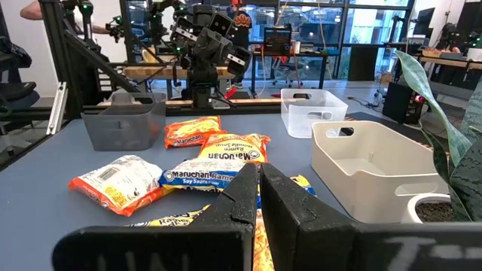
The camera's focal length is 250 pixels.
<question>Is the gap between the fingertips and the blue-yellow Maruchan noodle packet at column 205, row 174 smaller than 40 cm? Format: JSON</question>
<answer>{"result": true}</answer>
